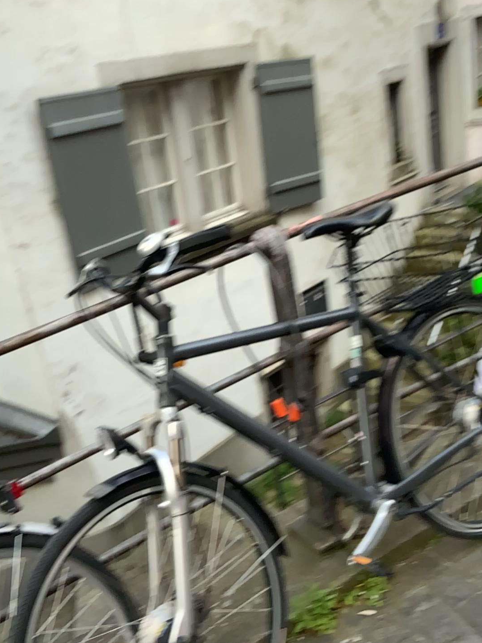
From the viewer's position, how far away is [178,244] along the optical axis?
144cm

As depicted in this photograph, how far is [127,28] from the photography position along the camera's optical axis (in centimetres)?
471

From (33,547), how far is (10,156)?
3.11 metres

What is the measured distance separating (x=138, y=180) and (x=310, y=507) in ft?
10.8

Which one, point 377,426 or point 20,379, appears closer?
point 377,426

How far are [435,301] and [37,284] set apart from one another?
297 cm

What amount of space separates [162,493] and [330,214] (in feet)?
2.82

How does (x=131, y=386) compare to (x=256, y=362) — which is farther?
(x=131, y=386)

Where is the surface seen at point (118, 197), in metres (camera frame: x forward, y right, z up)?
(4.75, -0.81, 0.82)

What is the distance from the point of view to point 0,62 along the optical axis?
4.03 meters

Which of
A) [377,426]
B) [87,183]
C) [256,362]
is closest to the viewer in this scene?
[256,362]

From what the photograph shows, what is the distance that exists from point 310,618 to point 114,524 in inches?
23.1

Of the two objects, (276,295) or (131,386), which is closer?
(276,295)

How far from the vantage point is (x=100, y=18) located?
4.56 meters

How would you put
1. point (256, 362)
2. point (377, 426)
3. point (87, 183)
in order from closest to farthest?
point (256, 362)
point (377, 426)
point (87, 183)

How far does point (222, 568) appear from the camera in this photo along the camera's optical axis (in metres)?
2.10

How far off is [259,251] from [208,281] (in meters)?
0.15

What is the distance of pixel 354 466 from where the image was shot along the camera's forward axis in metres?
2.07

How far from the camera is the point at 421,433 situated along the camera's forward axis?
2205 mm

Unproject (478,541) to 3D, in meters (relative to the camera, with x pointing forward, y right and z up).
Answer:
(2.11, 0.69, -0.64)

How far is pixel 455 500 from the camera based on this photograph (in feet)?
7.34

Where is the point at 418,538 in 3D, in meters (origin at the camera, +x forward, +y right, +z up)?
(2.16, 0.53, -0.64)

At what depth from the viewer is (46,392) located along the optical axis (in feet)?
15.1
